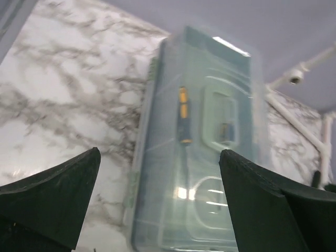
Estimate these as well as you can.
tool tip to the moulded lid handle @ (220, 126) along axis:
5.0 in
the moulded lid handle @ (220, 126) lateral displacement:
3.4 in right
